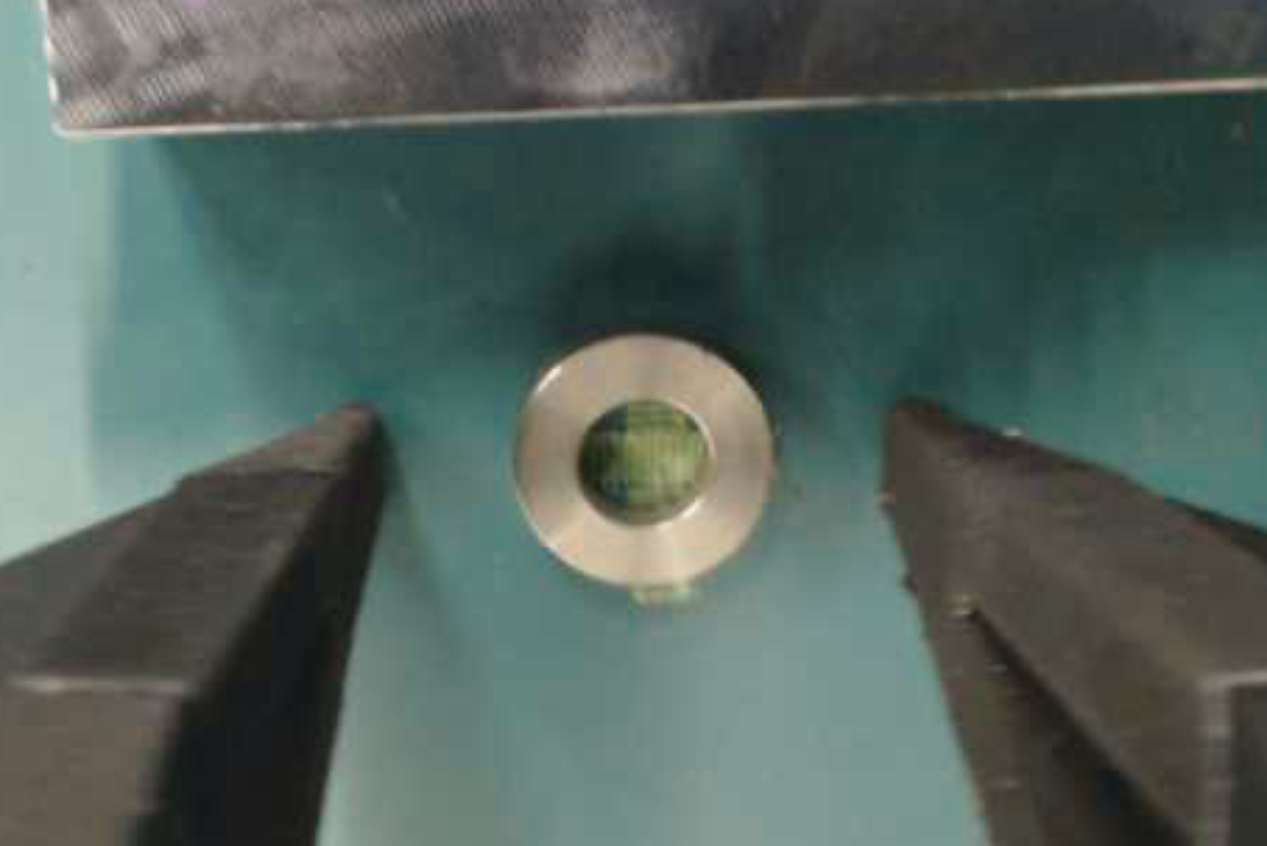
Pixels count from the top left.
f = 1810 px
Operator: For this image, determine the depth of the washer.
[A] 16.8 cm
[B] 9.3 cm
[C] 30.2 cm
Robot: A
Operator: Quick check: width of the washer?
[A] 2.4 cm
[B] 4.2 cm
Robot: A
